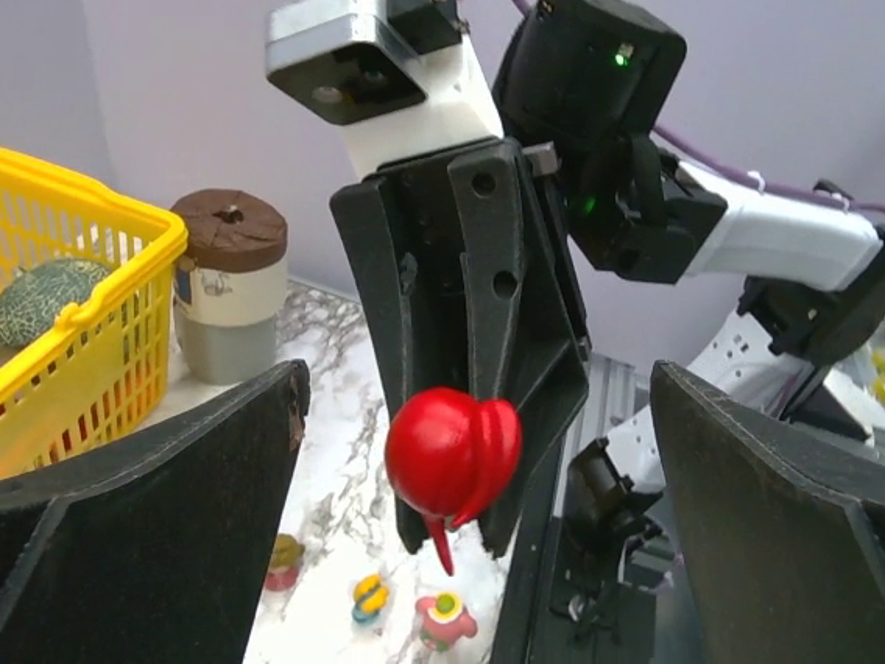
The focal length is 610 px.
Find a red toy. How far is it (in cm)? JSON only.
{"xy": [452, 449], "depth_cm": 15.3}
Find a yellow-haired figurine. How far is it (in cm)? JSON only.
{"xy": [368, 593], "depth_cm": 55.3}
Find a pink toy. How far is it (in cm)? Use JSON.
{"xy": [444, 618], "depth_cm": 54.3}
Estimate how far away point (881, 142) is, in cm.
68.0
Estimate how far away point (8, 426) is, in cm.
45.4
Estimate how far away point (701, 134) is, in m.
0.717
